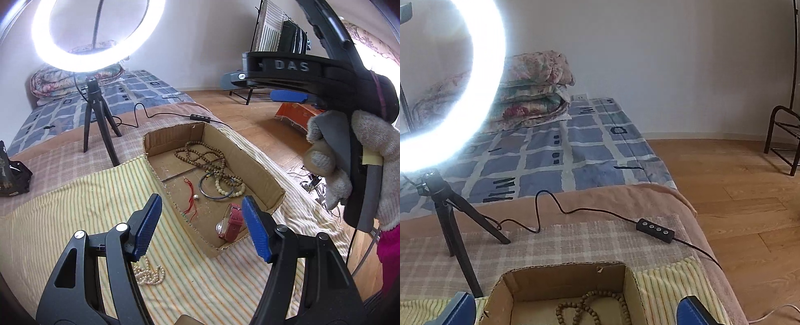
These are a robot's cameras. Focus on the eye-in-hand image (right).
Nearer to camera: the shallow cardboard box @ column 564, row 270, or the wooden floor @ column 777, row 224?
shallow cardboard box

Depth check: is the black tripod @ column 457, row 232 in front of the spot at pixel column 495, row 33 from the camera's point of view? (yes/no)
No.

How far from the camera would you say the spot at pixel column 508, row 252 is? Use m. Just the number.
0.394

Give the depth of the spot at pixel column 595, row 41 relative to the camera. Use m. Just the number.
1.415

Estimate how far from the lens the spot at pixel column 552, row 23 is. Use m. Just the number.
1.328

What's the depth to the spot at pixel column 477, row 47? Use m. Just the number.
0.214

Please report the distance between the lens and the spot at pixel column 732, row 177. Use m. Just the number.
1.254

